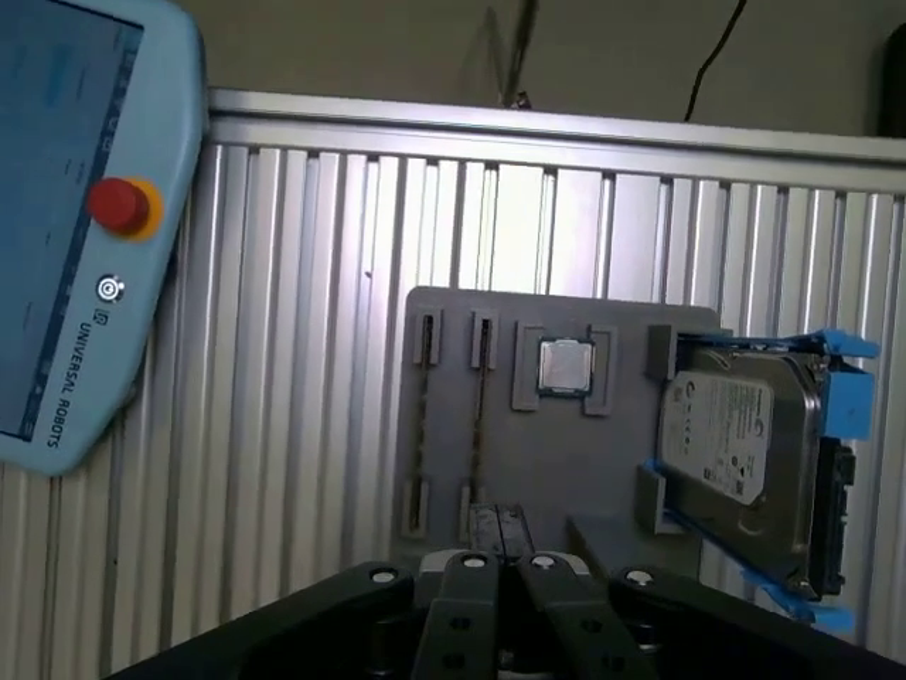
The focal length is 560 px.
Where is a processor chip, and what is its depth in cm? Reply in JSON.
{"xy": [568, 357], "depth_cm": 35.6}
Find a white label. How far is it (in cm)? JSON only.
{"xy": [715, 418], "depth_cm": 29.4}
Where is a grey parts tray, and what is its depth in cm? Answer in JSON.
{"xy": [558, 435], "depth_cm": 36.8}
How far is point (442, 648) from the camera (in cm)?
7.8
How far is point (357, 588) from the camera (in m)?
0.10
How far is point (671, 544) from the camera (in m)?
0.37
